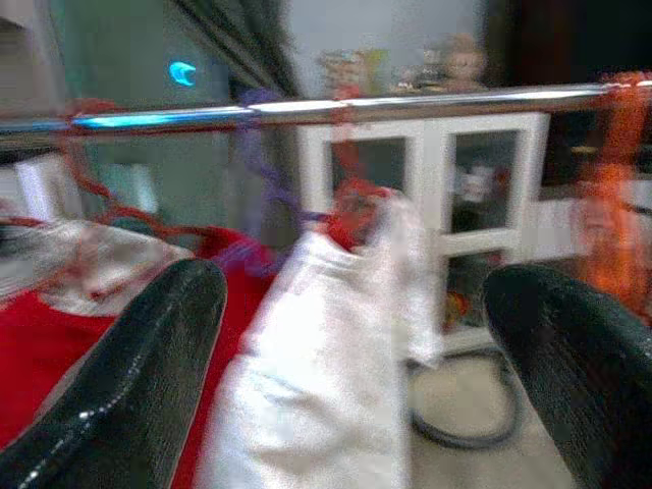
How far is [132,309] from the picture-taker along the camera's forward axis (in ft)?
0.246

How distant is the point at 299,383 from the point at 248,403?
0.107ft

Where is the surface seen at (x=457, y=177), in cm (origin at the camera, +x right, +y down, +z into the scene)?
(36.4, -16.2, 112.6)

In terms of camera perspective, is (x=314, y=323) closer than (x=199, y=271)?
No

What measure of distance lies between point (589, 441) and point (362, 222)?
288 mm

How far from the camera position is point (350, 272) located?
315 mm

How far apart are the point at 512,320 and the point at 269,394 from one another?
18.1 cm

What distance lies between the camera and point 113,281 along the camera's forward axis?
1.068ft

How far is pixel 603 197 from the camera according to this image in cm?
35.6

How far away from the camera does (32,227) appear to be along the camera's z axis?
0.311m

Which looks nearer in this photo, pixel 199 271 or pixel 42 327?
pixel 199 271

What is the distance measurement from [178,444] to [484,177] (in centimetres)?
117.9

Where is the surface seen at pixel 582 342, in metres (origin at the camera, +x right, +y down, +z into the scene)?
(0.043, 0.018, 0.069)

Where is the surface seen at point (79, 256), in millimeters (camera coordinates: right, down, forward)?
(-186, 15, 314)

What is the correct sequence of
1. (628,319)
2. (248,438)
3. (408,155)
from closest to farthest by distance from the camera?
1. (628,319)
2. (248,438)
3. (408,155)

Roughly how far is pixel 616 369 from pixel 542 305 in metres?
0.019

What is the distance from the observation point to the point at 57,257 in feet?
1.004

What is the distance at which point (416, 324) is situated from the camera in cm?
47.0

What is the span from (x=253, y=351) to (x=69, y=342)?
0.146 meters

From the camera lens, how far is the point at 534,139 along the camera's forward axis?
1090mm

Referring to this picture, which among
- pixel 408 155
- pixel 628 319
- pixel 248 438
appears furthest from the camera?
pixel 408 155

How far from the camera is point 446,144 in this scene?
1.041 metres
